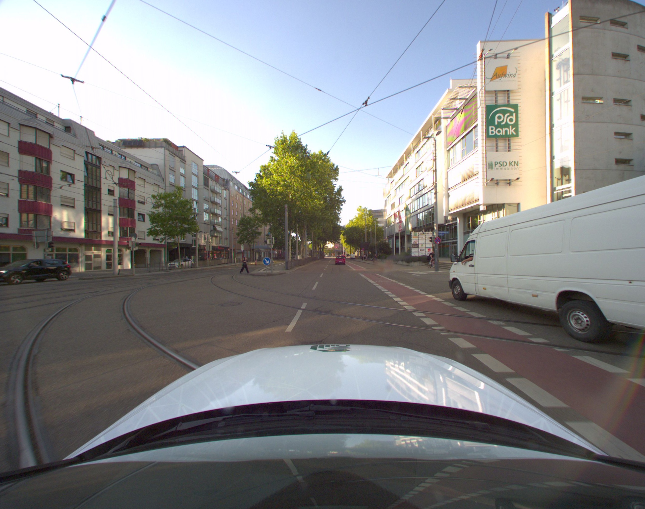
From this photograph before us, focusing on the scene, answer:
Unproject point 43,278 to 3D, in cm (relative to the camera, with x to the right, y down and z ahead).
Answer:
(-1961, 174, 1669)

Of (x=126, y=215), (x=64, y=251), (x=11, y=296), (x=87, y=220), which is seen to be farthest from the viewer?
(x=126, y=215)

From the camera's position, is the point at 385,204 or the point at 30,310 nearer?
the point at 30,310

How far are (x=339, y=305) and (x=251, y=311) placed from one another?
2556 mm

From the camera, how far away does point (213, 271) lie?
1049 inches

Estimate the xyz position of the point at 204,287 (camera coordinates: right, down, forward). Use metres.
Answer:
(-6.26, 1.72, 12.33)

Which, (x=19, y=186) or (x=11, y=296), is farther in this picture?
(x=19, y=186)

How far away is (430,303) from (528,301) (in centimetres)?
260

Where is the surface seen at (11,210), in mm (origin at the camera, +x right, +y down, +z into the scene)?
(-29154, -3840, 22294)

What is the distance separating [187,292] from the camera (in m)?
10.5

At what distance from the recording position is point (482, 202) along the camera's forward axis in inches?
1076

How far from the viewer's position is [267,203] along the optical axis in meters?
25.9

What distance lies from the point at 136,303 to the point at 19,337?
355 cm

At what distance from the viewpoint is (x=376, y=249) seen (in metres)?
53.2

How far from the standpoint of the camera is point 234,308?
7.16 m

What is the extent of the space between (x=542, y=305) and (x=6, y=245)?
37736mm

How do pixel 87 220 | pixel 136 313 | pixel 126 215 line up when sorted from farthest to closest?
pixel 126 215 > pixel 87 220 > pixel 136 313

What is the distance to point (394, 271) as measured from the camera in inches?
887

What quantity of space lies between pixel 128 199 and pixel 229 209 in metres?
37.2

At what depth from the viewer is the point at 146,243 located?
37170 millimetres

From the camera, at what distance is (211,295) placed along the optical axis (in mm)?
9582

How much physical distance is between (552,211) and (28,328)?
1133 centimetres

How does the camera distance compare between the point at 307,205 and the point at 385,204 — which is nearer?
the point at 307,205
